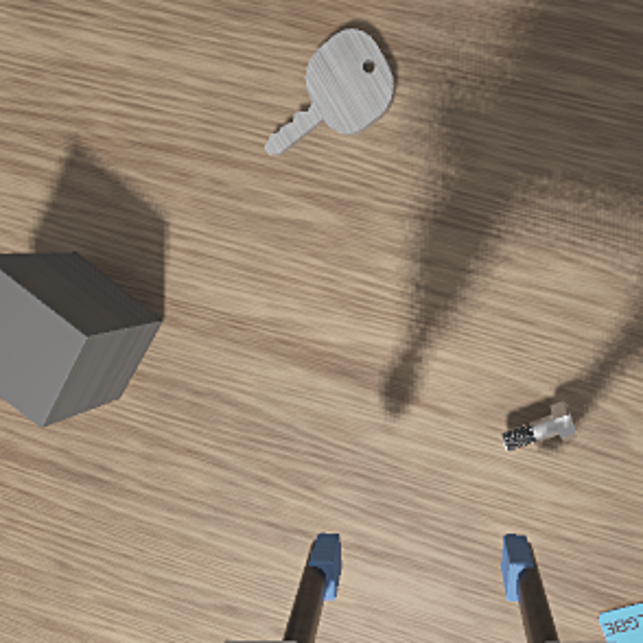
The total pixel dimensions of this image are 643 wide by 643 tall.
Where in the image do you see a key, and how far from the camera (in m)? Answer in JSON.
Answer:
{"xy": [342, 90], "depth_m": 0.205}

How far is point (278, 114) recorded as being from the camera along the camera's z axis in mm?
218

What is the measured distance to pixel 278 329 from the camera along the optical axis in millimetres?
229

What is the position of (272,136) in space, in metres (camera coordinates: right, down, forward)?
(-0.013, -0.059, 0.216)

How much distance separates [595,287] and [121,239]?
178 mm

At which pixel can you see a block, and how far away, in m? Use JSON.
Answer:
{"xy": [49, 333], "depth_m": 0.211}

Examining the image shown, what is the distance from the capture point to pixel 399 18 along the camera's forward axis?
0.657ft

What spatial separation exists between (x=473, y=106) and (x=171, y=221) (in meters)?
0.117

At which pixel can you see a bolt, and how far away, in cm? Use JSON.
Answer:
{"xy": [543, 429], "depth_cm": 18.7}

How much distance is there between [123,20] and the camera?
0.765 ft

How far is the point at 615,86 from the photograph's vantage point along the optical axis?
179mm

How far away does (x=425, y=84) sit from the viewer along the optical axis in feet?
0.654

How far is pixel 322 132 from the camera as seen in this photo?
0.213 m

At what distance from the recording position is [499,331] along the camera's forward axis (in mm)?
199

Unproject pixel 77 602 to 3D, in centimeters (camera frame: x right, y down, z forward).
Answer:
(-11.8, 14.1, 28.6)
